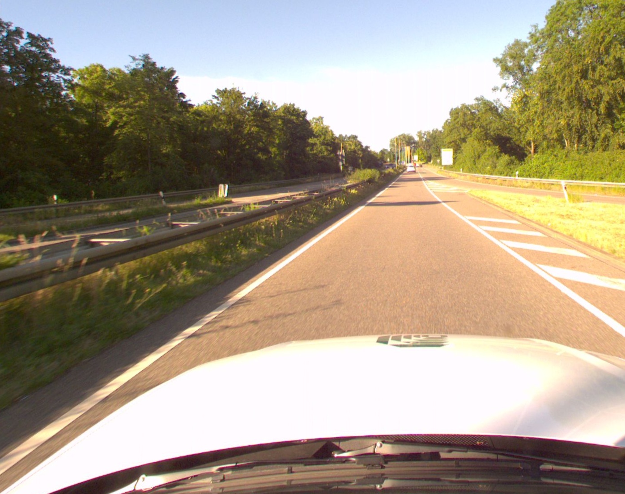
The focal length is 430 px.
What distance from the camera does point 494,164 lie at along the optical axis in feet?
174

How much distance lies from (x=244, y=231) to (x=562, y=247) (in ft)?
22.7

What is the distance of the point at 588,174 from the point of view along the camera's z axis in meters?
27.4

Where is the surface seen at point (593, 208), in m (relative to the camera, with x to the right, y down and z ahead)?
(11.05, -1.32, 15.31)

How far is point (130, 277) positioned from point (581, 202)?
17.8m

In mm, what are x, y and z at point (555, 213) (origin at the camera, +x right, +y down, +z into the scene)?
(7870, -940, 12896)

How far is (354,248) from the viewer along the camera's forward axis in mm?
8826

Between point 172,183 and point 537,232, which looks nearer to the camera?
point 537,232

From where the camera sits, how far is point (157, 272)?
7.01 metres

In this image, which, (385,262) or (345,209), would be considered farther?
(345,209)

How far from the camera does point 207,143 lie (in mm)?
59010

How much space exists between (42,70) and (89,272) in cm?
5111

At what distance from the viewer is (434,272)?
21.1 ft

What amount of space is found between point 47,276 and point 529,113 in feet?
232

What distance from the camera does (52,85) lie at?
157 ft

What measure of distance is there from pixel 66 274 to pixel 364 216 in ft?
34.8

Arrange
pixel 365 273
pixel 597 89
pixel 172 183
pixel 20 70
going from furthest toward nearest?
pixel 20 70 > pixel 172 183 > pixel 597 89 > pixel 365 273

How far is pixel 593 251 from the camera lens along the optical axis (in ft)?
23.5

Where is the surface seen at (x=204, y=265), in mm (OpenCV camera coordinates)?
(-1612, 238, 7506)

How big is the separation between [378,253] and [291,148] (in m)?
67.0

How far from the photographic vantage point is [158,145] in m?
43.6

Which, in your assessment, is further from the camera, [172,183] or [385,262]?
[172,183]

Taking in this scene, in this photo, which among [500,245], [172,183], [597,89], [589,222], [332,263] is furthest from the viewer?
[172,183]
